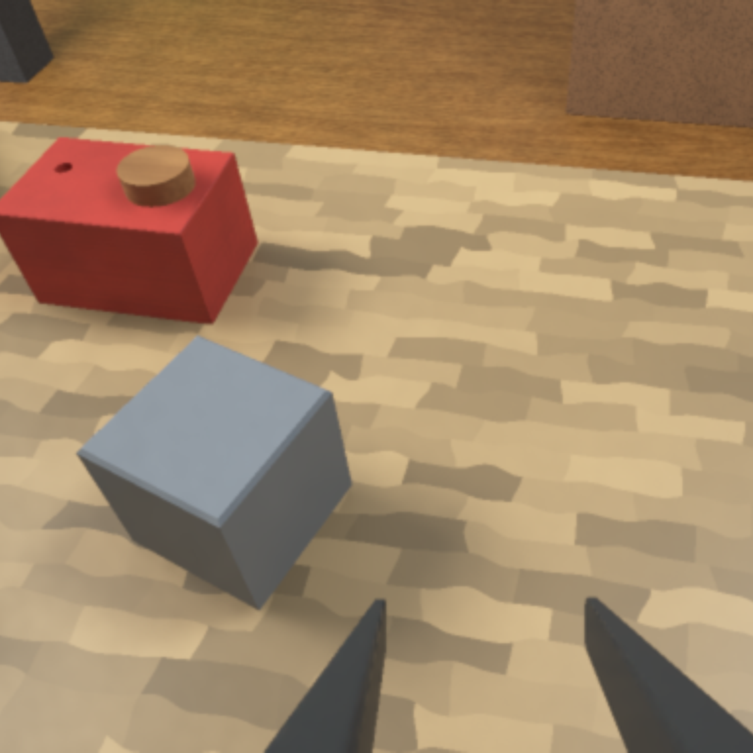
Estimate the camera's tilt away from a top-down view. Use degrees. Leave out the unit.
42

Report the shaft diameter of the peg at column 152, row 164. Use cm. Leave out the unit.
2.7

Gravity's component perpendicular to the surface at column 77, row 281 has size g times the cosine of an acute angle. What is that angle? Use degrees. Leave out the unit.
90

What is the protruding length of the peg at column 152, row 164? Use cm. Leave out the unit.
1.0

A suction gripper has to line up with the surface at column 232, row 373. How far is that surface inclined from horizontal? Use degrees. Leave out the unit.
0

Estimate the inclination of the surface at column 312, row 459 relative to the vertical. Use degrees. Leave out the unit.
0

